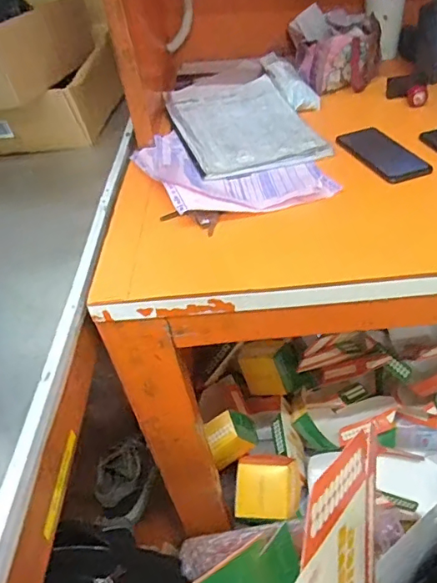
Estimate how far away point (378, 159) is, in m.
0.786
